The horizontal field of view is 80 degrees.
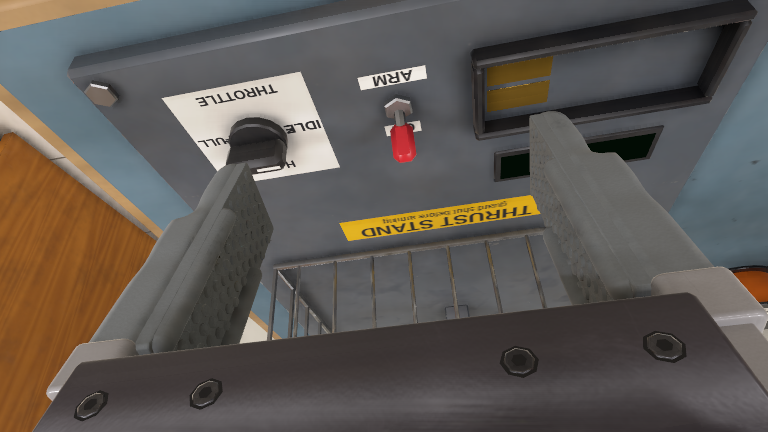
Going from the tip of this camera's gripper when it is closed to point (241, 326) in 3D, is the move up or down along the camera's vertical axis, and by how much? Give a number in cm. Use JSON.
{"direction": "down", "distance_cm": 4.3}

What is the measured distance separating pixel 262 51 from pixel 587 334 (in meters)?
0.198

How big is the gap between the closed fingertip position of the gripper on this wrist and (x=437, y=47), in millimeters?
96

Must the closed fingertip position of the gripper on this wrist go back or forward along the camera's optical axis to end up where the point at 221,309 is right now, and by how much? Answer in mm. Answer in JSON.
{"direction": "back", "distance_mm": 34}

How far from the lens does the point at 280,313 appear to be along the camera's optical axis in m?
0.508

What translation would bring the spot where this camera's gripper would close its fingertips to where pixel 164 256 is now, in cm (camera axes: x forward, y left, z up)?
(-4.0, 5.6, -2.3)

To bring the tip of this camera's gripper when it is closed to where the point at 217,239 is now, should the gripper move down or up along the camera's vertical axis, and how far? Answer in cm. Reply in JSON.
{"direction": "down", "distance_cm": 1.9}

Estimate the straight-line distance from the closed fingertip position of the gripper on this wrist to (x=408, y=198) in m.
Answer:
0.164

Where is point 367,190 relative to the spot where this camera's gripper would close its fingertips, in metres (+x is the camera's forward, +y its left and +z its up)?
(0.153, 0.013, 0.004)

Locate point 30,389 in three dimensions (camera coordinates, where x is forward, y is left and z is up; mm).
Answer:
(1333, 1023, -502)

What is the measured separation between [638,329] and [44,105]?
30.4 centimetres

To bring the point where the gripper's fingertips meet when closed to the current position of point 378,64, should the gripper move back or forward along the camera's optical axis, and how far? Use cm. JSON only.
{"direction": "forward", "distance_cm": 7.1}

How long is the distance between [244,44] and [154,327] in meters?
0.157

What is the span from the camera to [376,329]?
0.069 metres

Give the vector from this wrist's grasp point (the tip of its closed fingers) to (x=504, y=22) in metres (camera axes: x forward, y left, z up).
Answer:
(0.056, -0.052, 0.075)

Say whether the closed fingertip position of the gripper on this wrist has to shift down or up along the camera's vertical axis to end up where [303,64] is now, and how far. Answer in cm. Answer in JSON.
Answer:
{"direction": "up", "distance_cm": 6.0}

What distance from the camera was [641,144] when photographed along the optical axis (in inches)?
10.94

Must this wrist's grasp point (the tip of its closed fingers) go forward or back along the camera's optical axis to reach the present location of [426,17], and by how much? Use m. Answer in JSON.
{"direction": "forward", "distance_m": 0.052}

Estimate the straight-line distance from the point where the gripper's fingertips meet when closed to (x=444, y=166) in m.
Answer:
0.143

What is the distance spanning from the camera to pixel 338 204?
0.318 meters
